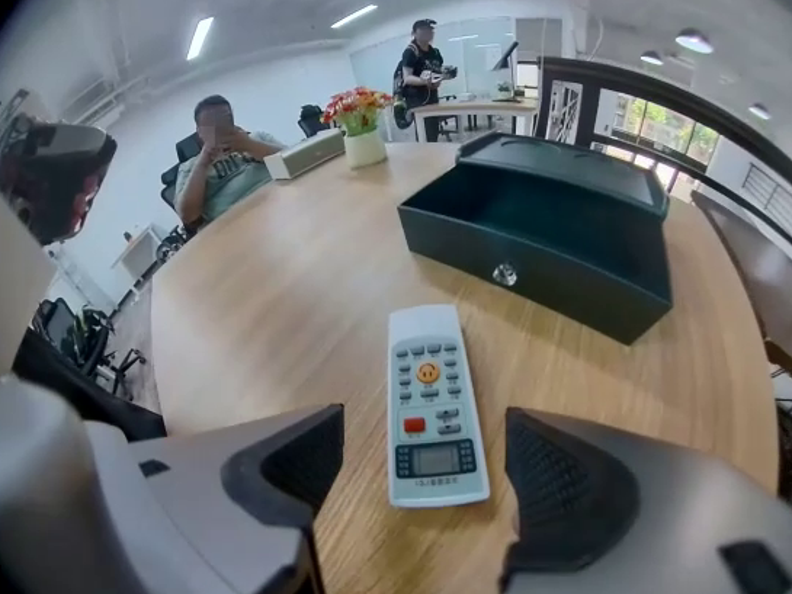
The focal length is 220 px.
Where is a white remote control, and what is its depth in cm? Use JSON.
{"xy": [430, 407], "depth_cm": 12.6}
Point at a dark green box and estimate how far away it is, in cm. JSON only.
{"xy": [544, 236], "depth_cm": 23.2}
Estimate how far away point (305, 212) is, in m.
0.367
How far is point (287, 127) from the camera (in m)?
3.774
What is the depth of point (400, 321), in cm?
17.0
